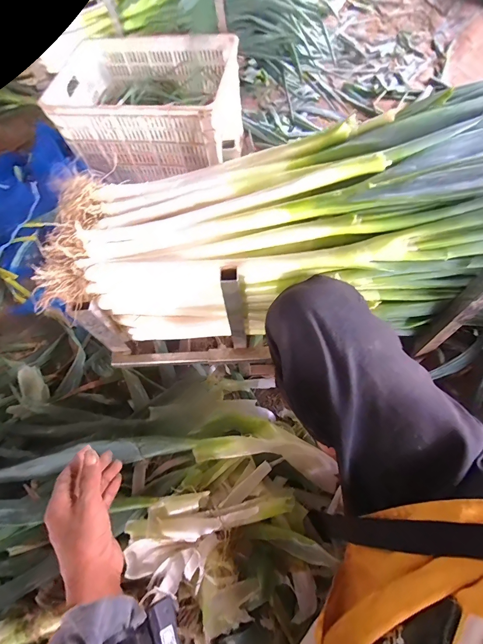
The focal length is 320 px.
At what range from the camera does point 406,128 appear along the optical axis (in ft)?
1.511

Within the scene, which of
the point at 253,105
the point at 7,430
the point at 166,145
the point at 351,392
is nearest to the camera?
the point at 351,392

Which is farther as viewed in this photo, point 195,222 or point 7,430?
point 7,430

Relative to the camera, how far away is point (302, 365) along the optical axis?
1.304ft

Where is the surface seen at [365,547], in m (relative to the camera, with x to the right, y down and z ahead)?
(0.162, 0.293, 0.419)

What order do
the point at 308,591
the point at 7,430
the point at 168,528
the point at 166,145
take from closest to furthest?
1. the point at 308,591
2. the point at 168,528
3. the point at 7,430
4. the point at 166,145

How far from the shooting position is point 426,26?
1.692 meters

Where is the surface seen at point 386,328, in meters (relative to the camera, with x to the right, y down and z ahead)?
(0.184, 0.009, 0.409)

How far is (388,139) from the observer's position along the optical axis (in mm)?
467

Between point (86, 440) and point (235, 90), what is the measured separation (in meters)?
1.152

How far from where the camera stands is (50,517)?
361 mm

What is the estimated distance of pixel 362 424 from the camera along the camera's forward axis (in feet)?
1.285

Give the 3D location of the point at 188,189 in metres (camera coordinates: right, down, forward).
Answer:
(-0.088, -0.220, 0.533)

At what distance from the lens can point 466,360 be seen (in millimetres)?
574

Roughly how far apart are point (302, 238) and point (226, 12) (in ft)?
3.681

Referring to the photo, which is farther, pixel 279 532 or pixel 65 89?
pixel 65 89

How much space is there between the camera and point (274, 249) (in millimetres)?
458

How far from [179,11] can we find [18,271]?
1.000m

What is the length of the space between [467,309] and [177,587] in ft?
2.057

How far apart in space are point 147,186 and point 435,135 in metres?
0.462

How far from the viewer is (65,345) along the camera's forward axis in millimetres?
922

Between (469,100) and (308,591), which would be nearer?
(469,100)

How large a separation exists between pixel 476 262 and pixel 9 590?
0.934 meters
